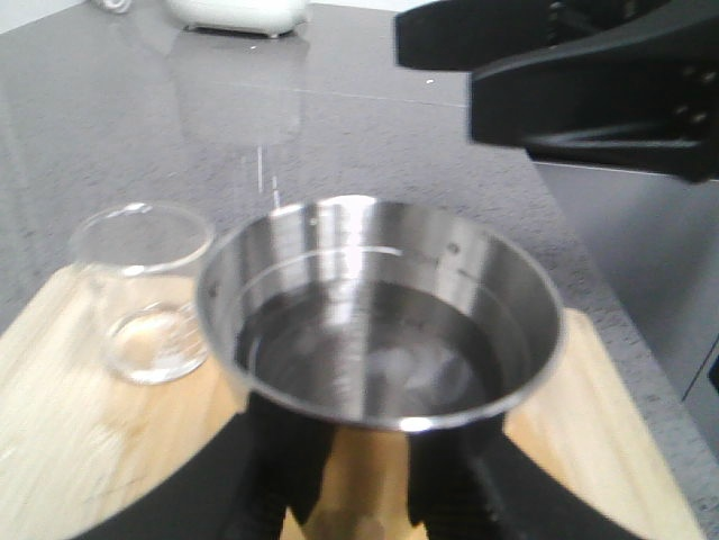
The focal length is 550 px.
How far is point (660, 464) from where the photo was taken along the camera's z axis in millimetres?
219

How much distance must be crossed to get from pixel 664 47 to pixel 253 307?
133 mm

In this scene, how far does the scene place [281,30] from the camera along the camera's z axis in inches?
33.04

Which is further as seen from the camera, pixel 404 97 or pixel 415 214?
pixel 404 97

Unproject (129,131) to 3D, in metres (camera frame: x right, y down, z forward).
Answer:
(-0.202, -0.102, 0.488)

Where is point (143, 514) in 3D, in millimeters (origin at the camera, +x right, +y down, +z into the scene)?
(-25, 31, 64)

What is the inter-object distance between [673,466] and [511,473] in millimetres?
209

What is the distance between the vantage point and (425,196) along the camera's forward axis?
44.4cm

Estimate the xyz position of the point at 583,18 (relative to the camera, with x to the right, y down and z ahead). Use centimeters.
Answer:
(9.4, -9.6, 23.5)

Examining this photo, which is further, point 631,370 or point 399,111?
point 399,111

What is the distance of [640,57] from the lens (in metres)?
0.15

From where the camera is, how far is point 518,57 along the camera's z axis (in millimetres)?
160

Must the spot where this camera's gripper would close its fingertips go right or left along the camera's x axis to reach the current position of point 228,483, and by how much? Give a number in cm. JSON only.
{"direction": "left", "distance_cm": 1.7}

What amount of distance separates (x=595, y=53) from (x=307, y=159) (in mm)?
347

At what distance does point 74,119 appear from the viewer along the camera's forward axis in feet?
1.63

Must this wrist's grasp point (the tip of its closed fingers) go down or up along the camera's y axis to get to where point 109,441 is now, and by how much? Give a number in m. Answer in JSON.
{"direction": "down", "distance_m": 0.037}

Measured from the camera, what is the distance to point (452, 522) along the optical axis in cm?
8.0

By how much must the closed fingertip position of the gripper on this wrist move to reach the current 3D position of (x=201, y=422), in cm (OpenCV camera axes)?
(-6.0, 3.4, 9.7)

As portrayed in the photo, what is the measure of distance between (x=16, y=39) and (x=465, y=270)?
780 millimetres

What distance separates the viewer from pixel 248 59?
2.409ft

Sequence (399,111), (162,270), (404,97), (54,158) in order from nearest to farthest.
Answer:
(162,270) < (54,158) < (399,111) < (404,97)

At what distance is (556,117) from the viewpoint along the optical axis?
163mm

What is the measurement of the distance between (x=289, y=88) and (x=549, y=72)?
1.727 feet

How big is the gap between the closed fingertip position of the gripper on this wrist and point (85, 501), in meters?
0.12

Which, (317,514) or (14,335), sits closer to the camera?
(317,514)

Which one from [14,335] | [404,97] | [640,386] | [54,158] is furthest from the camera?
[404,97]

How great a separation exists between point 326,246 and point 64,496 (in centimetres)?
15.2
